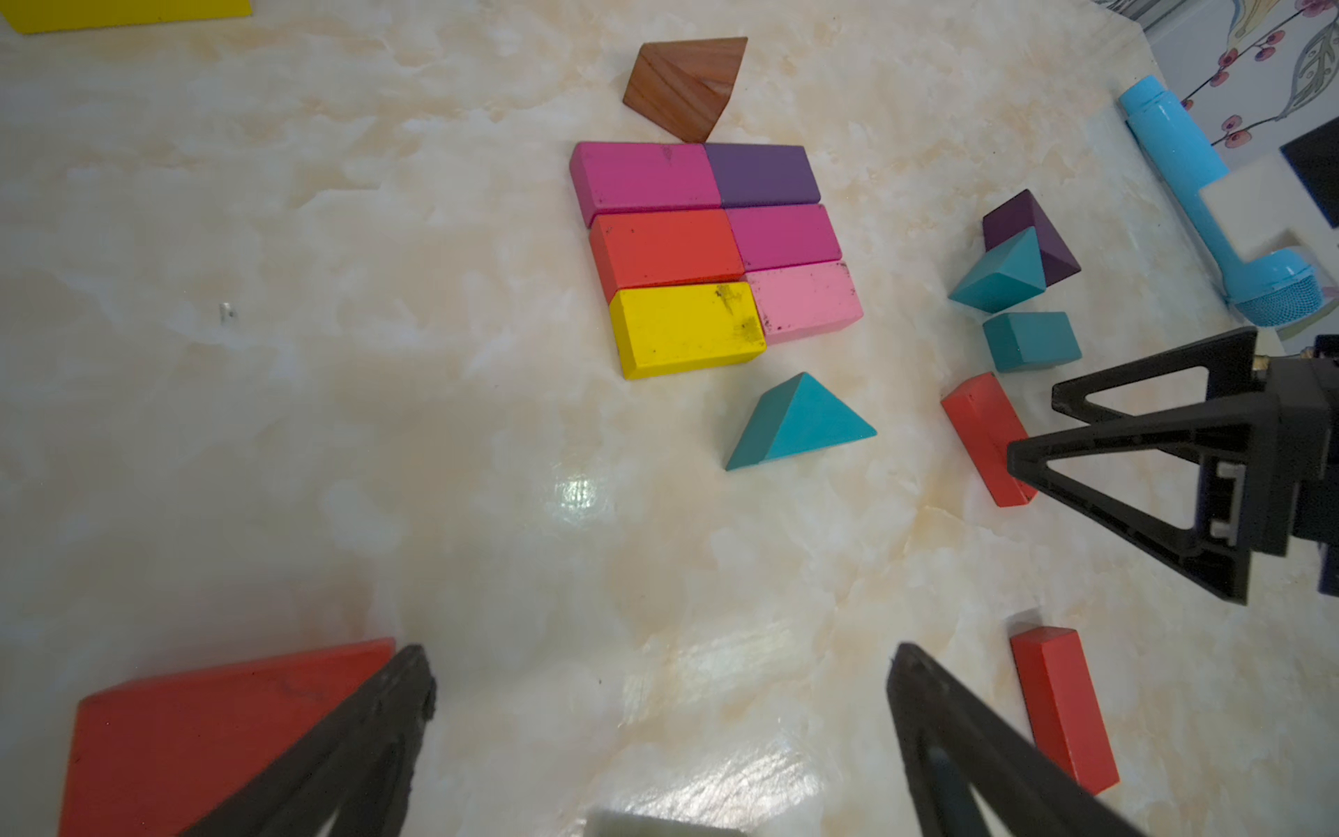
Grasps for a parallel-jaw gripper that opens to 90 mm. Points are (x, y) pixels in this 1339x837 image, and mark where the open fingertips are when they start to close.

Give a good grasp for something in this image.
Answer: [[1013, 759], [1090, 658]]

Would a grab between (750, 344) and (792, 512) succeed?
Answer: Yes

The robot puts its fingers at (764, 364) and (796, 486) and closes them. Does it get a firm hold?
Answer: Yes

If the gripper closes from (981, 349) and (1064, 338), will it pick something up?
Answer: Yes

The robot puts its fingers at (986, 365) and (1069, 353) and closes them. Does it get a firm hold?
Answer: Yes

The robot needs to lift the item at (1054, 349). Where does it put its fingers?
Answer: [[1020, 301], [1041, 391]]

